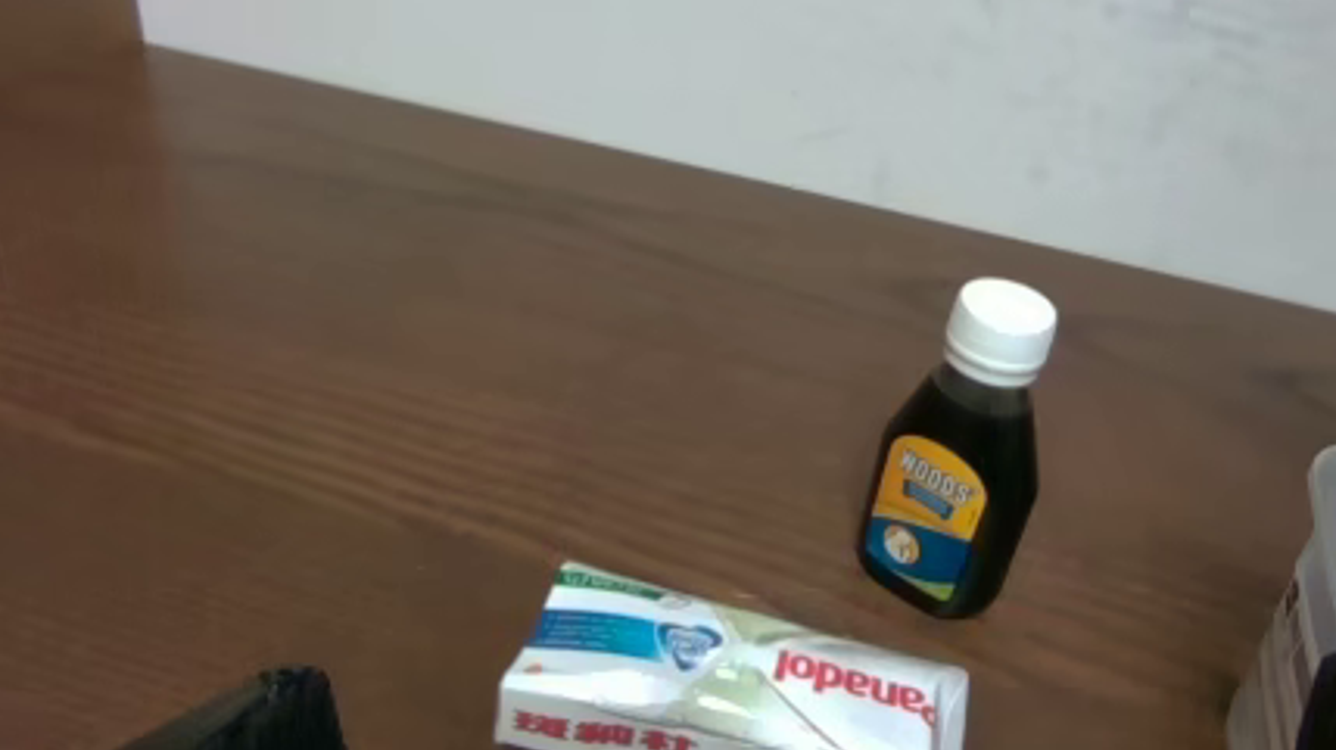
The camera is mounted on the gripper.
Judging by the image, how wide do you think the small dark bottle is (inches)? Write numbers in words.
Two inches
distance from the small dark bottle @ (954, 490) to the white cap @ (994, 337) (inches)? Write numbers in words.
Two inches
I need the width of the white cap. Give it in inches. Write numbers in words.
One inch
